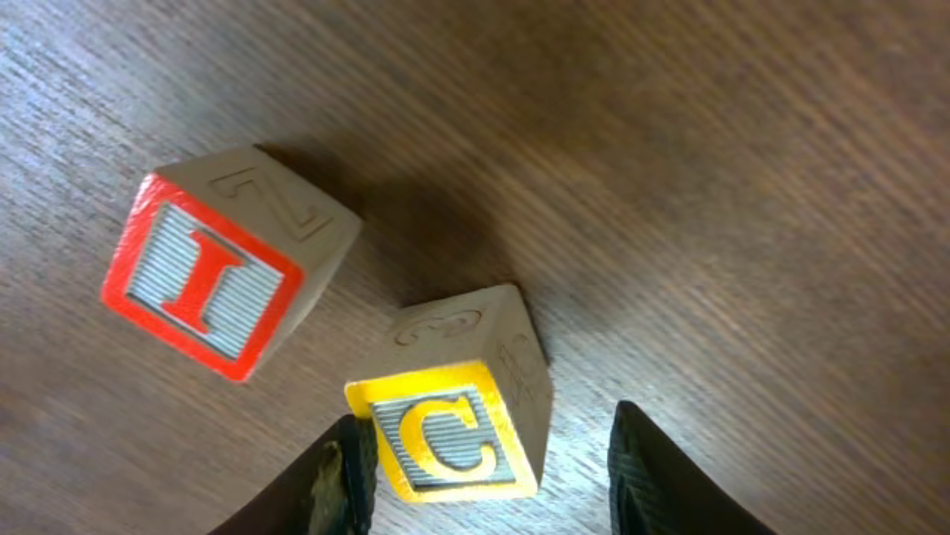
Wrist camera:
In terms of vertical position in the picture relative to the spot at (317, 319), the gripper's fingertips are further down.
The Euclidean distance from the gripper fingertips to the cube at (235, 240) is 5.7 cm.
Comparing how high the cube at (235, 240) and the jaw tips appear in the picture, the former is higher.
